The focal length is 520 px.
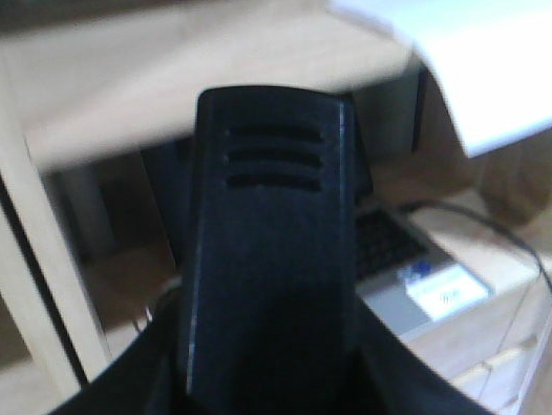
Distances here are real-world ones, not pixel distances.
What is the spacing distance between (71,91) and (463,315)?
49.1 centimetres

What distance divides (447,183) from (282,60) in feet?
1.715

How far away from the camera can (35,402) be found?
0.531 meters

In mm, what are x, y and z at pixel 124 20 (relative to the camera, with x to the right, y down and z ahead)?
(-134, -166, 453)

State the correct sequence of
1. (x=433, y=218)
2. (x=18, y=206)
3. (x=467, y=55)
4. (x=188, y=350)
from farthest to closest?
1. (x=433, y=218)
2. (x=467, y=55)
3. (x=18, y=206)
4. (x=188, y=350)

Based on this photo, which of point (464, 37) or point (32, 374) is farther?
point (32, 374)

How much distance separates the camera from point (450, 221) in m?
0.736

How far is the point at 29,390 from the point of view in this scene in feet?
1.782

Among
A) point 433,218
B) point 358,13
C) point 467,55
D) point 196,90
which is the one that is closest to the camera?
point 196,90

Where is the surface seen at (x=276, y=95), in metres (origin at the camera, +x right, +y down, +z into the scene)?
(0.000, -0.023, 0.104)

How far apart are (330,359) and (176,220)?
0.582 m

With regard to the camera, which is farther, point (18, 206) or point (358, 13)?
point (358, 13)

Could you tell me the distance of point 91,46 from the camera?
1.330ft

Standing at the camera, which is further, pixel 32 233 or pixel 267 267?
pixel 32 233

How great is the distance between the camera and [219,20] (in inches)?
17.20

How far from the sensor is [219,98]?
0.104 m

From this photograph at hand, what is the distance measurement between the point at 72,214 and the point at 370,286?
0.418 metres

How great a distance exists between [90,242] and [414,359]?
738 millimetres

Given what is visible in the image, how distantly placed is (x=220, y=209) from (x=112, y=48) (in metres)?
0.345

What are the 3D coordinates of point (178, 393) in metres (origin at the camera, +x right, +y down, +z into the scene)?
(-0.017, 0.032, 0.089)

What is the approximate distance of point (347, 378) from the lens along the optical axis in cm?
9.4

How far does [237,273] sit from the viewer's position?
94 mm

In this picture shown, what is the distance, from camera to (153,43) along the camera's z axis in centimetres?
40.3
